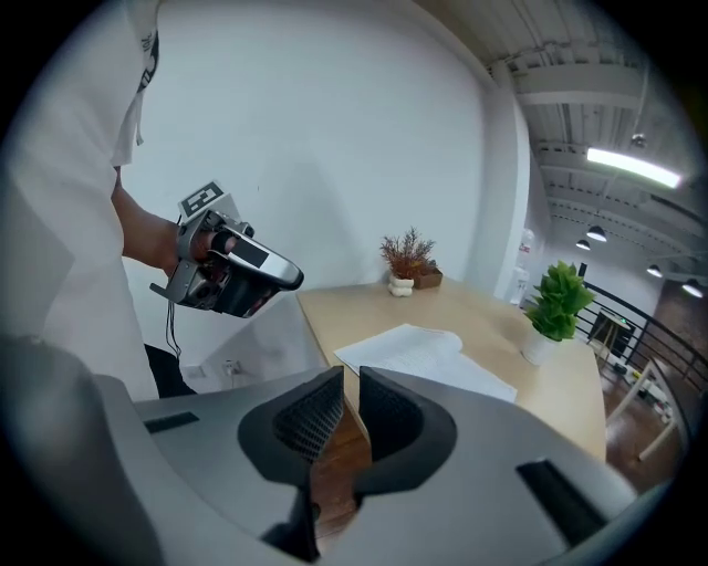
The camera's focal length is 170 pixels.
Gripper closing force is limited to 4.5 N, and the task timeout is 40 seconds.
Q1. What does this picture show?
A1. A wide-angle view past dark gripper fingers shows a light wooden table with plants and open white pages on it, while a person in a white top holds a handheld device on the left.

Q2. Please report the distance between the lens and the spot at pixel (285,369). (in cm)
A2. 77.8 centimeters from the camera.

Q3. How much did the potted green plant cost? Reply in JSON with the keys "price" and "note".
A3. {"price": null, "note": "The photo can't show what the plant cost."}

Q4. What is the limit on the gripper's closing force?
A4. The gripper's closing force is limited to 4.5 N.

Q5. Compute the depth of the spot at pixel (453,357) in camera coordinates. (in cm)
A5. Around 34.0 centimeters.

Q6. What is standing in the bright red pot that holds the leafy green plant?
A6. The pot is white, not red.

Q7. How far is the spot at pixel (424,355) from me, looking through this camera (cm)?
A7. 29.5 centimeters or so.

